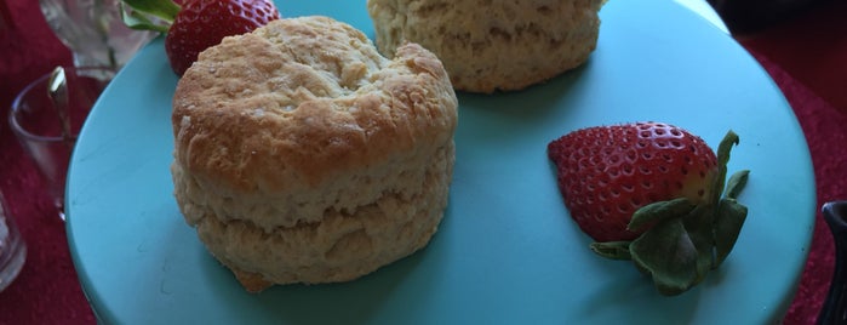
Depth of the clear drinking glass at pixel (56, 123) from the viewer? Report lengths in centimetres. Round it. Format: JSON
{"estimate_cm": 39}
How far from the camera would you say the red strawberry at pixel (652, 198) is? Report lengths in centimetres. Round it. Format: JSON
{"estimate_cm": 27}
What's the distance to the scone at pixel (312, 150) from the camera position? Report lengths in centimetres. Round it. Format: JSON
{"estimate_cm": 25}
